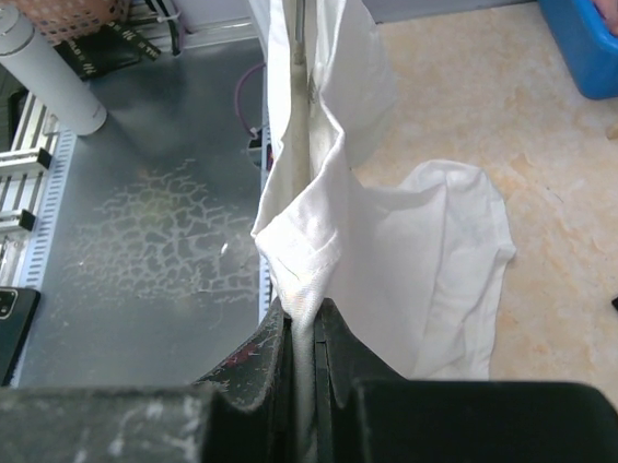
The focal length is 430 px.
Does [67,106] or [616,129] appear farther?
[67,106]

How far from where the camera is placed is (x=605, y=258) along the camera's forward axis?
1.741 ft

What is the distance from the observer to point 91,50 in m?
0.813

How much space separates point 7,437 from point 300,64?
0.174m

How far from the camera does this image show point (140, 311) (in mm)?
602

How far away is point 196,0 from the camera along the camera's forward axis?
792 millimetres

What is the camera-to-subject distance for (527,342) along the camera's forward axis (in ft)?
1.657

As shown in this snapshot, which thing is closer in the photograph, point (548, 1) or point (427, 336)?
point (427, 336)

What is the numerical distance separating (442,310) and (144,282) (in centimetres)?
41.5

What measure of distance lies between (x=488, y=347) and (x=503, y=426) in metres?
0.534

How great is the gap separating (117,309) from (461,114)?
58.8 cm

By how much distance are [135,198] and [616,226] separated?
2.285 feet

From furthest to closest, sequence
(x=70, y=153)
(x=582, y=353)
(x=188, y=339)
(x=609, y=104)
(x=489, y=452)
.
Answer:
(x=70, y=153)
(x=609, y=104)
(x=188, y=339)
(x=582, y=353)
(x=489, y=452)

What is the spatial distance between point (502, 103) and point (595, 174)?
0.172 metres

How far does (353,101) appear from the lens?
0.186 meters

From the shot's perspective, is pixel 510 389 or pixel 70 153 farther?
pixel 70 153

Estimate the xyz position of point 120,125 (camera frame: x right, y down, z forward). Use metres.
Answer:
(-0.331, -0.188, 0.764)

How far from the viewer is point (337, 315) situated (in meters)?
0.117

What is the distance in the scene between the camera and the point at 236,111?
28.91 inches

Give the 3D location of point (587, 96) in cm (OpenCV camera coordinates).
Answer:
(41.8, -20.2, 62.8)

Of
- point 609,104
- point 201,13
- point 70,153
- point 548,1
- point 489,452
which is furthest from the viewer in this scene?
point 201,13

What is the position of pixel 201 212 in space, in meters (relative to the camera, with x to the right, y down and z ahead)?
(-0.162, -0.029, 0.657)

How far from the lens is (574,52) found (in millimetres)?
623
